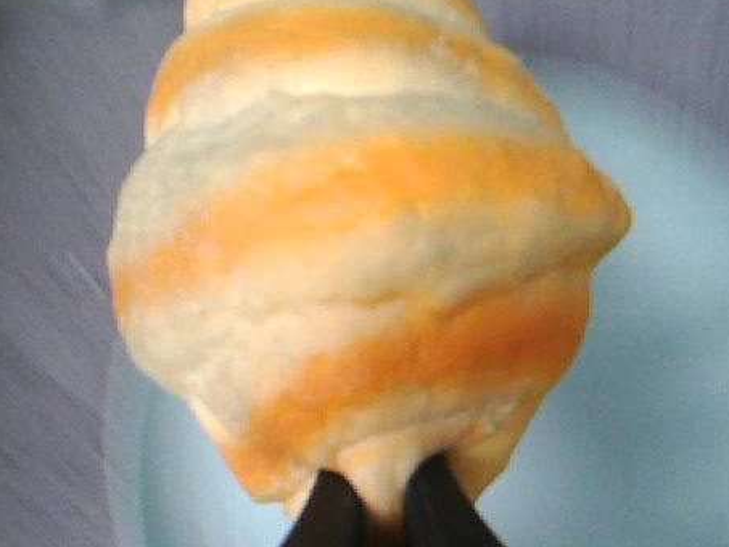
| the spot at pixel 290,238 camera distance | 10.3 cm |
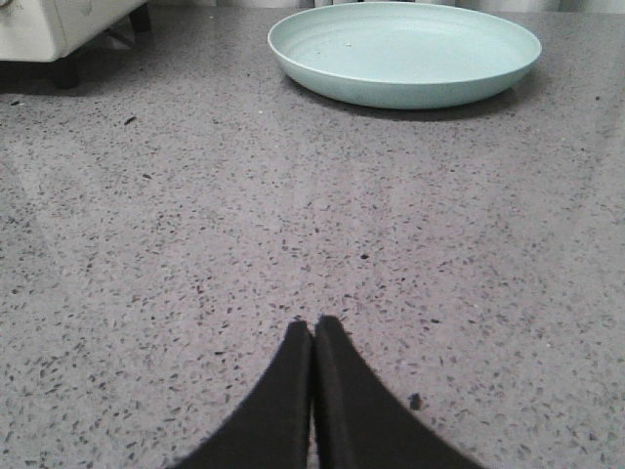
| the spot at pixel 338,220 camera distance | 22.7 cm |
